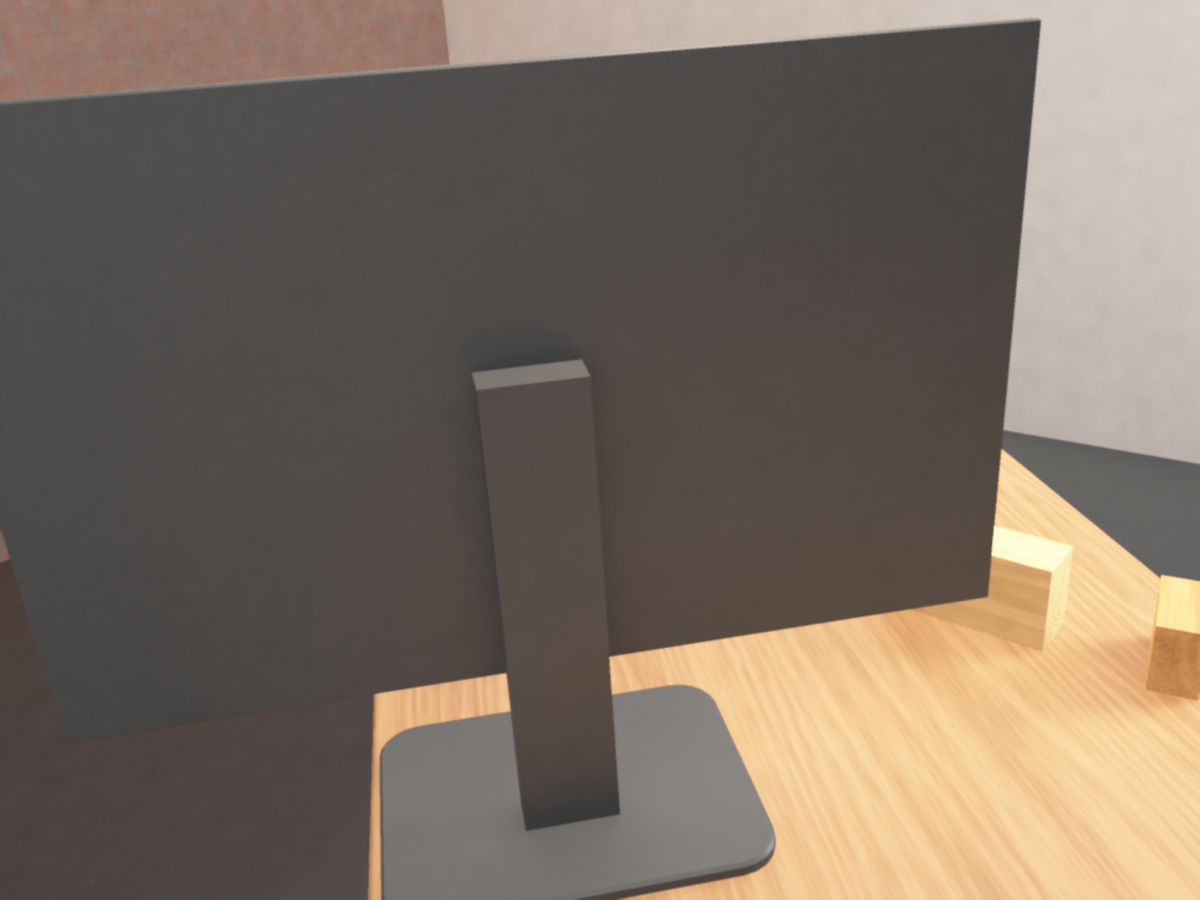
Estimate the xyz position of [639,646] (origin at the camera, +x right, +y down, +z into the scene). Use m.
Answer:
(0.022, 0.111, 0.645)

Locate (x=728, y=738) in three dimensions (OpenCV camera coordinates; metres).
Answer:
(0.081, 0.181, 0.712)

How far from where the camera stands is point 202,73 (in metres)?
3.131

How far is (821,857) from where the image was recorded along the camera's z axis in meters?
0.630

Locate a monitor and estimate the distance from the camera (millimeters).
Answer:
[455, 283], 543 millimeters

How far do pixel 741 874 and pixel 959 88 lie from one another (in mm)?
423

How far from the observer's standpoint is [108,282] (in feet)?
1.686

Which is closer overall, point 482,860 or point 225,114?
point 225,114

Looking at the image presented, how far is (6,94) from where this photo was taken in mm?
2705

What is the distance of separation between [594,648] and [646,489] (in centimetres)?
9.0

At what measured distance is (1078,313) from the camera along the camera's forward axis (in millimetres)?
3043

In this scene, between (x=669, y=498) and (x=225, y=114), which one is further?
(x=669, y=498)

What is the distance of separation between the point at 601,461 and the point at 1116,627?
0.446 meters

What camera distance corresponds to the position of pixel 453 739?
72.8 centimetres

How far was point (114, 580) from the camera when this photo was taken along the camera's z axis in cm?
57.1

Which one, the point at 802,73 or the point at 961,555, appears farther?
the point at 961,555

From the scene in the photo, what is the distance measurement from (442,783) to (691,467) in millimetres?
255

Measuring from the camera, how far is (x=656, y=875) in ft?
2.008
